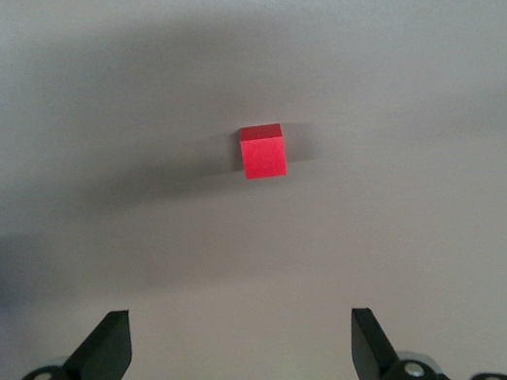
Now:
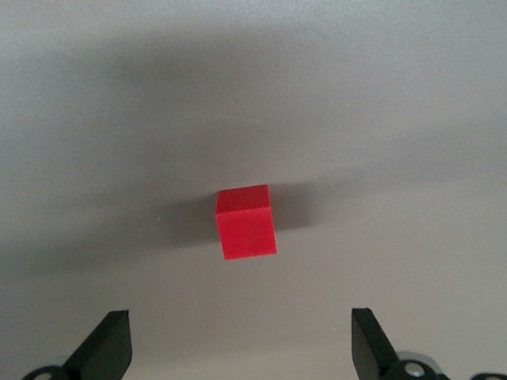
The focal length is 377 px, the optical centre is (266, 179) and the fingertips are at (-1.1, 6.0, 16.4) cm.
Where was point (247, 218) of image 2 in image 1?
[264, 145]
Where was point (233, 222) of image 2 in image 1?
[254, 147]
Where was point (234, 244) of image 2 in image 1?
[254, 166]
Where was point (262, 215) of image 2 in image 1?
[277, 142]
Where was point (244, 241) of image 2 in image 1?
[262, 163]
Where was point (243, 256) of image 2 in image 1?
[261, 176]
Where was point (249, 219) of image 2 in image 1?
[266, 145]
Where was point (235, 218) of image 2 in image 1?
[255, 144]
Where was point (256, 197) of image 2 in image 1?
[271, 131]
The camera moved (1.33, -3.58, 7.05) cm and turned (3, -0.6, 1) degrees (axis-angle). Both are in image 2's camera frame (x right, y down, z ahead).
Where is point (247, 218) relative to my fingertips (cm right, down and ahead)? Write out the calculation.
In image 1: (264, 145)
Lens distortion: small
Without the rotation = (264, 145) rotated by (-3, 0.6, -1) degrees = (268, 165)
Shift in y = 165 - 218 = -53 px
Pixels from centre = 165 - 179 = -14 px
Depth = (focal length * move down - pixels from centre * move ahead) / shift = (377 * (-3.58) - (-14) * 7.05) / (-53) = (-1349.66 - (-98.7)) / (-53) = -1250.96 / (-53) = 23.6 cm
Right of the camera = (x - centre x) * depth / focal length = (247 - 266) * 23.6 / 377 = -1.2 cm
Down from the camera = (y - centre y) * depth / focal length = (218 - 179) * 23.6 / 377 = 2.4 cm
From the fingertips = (right, down, depth) - fingertips = (-1.2, 2.4, 23.6) - (-1.1, 6.0, 16.4) = (-0.1, -3.6, 7.2) cm
Between the fingers? no
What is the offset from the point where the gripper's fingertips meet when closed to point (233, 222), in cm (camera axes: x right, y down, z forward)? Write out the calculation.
In image 1: (254, 147)
Lens distortion: small
Without the rotation = (254, 147) rotated by (-3, 0.6, -1) degrees = (258, 167)
Shift in y = 167 - 222 = -55 px
Pixels from centre = 167 - 179 = -12 px
Depth = (focal length * move down - pixels from centre * move ahead) / shift = (377 * (-3.58) - (-12) * 7.05) / (-55) = (-1349.66 - (-84.6)) / (-55) = -1265.06 / (-55) = 23.0 cm
Right of the camera = (x - centre x) * depth / focal length = (233 - 266) * 23.0 / 377 = -2.0 cm
Down from the camera = (y - centre y) * depth / focal length = (222 - 179) * 23.0 / 377 = 2.6 cm
From the fingertips = (right, down, depth) - fingertips = (-2.0, 2.6, 23.0) - (-1.1, 6.0, 16.4) = (-0.9, -3.4, 6.6) cm
Between the fingers? no
